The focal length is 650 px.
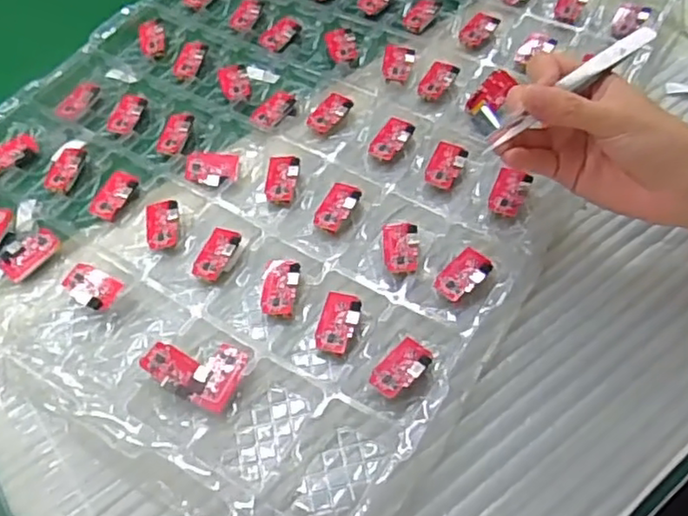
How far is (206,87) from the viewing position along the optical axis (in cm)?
49.4

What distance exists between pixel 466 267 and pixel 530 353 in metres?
0.06

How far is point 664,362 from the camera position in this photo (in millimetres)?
355

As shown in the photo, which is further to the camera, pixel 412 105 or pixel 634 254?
pixel 412 105

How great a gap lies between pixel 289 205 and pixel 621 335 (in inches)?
8.41

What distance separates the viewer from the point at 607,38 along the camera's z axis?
19.04 inches

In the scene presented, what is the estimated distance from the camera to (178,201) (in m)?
0.43

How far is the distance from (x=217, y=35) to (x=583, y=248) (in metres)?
0.33

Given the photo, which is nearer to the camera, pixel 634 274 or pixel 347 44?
pixel 634 274

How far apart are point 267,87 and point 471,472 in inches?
12.44

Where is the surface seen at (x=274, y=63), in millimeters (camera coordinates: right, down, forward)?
(-53, -149, 500)

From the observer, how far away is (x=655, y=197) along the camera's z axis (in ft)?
1.16

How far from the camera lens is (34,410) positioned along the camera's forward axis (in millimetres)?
354

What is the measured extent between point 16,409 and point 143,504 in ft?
0.30

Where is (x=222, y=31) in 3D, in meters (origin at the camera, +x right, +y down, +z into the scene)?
(-0.098, -0.183, 0.526)

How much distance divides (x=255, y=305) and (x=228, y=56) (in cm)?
23.0

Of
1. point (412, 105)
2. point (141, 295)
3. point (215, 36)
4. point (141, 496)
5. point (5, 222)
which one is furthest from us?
point (215, 36)

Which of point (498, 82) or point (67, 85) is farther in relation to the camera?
point (67, 85)

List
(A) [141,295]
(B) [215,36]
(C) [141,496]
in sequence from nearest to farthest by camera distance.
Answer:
(C) [141,496]
(A) [141,295]
(B) [215,36]

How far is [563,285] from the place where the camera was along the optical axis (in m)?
0.39

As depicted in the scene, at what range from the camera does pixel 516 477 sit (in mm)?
327

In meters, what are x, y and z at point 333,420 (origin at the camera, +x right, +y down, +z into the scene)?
(-0.006, 0.086, 0.347)

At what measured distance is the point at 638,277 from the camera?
38.6 centimetres
